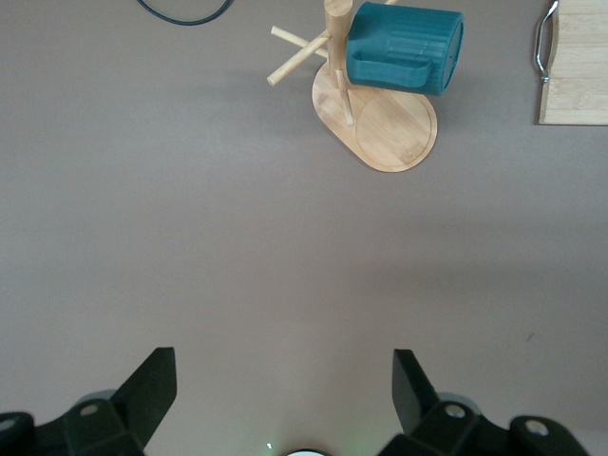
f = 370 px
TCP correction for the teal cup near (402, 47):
10.0 centimetres right, 21.9 centimetres up
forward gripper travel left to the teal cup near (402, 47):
20.1 centimetres
